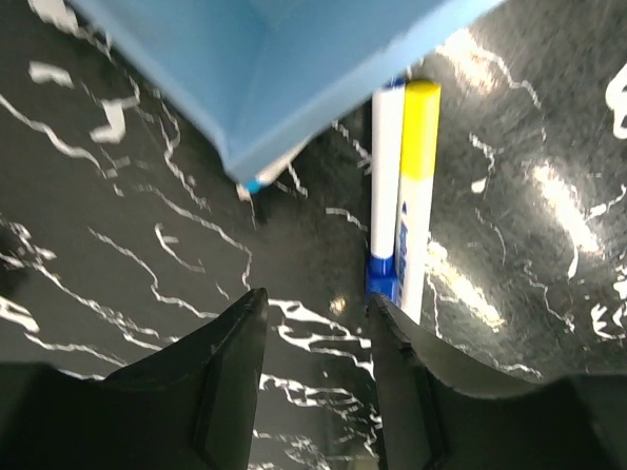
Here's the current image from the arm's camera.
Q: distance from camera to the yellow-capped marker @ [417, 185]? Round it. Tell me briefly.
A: 0.15 m from the camera.
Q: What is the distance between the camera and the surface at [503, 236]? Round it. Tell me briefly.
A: 0.17 m from the camera.
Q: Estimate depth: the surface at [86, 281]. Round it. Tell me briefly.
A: Depth: 0.17 m.
